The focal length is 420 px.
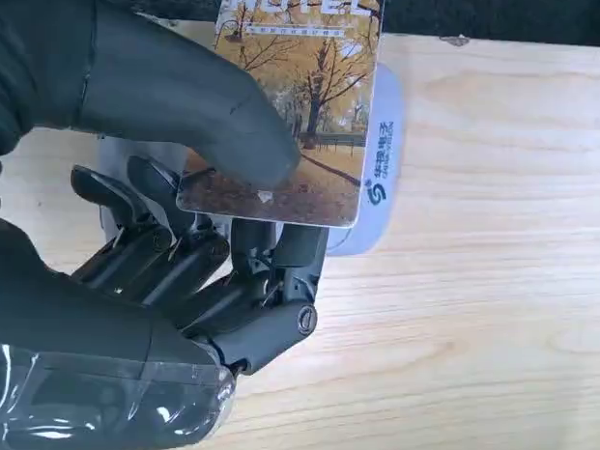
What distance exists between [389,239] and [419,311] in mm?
53

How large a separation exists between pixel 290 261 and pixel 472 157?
13.7 cm

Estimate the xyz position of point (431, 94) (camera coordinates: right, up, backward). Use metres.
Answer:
(0.062, 0.062, -0.200)

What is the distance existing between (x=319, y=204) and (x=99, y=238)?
120 millimetres

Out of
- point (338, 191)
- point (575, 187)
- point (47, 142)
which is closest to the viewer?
point (338, 191)

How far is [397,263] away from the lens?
0.755 feet

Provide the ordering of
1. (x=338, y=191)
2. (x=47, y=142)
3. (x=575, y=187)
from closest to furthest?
(x=338, y=191)
(x=47, y=142)
(x=575, y=187)

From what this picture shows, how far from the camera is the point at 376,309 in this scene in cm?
23.8

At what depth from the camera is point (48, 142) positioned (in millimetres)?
170

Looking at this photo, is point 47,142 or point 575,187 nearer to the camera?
point 47,142

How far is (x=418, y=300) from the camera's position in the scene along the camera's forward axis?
9.57 inches

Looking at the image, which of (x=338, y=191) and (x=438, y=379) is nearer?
(x=338, y=191)

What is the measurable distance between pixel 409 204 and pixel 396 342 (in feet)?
0.284

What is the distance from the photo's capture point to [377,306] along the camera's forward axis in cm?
23.7

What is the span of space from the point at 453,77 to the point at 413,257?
0.094m

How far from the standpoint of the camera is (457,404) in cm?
28.4

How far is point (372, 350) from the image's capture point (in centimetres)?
24.8

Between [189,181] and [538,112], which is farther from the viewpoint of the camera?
[538,112]

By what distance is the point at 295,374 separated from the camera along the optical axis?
23.9 cm

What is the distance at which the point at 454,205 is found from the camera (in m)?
0.226

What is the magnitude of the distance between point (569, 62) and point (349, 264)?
0.492 feet

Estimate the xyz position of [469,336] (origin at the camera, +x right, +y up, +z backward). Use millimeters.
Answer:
(105, -70, -264)

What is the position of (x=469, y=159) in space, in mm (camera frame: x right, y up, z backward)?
(87, 34, -218)
